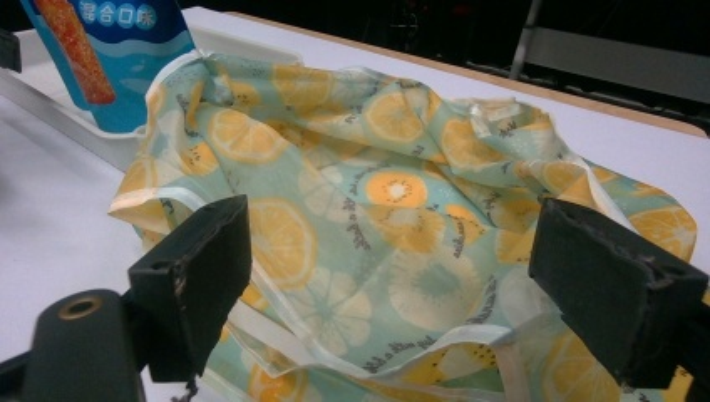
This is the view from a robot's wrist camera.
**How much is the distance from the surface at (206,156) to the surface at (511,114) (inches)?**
8.1 inches.

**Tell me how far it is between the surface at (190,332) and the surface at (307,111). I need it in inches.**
8.9 inches.

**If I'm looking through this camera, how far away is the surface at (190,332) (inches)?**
2.6 inches.

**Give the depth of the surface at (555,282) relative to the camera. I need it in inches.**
3.4 inches.

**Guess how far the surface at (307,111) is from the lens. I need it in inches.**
10.7 inches.

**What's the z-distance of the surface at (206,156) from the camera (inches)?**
6.6 inches.

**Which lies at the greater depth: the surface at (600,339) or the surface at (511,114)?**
The surface at (511,114).

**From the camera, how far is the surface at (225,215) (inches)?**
3.2 inches.

